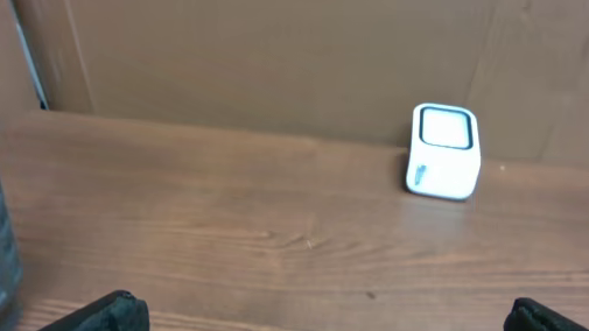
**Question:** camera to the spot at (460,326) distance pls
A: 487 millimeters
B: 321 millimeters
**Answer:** B: 321 millimeters

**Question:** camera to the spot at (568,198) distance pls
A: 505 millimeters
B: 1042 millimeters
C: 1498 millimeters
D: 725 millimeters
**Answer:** A: 505 millimeters

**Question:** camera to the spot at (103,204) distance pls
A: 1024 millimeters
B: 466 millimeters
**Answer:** B: 466 millimeters

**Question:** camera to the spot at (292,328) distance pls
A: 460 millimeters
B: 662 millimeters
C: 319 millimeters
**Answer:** C: 319 millimeters

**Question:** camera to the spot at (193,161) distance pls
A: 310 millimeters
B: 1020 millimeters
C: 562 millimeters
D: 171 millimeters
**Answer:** C: 562 millimeters

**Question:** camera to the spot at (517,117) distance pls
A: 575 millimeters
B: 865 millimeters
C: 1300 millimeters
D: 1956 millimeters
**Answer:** A: 575 millimeters

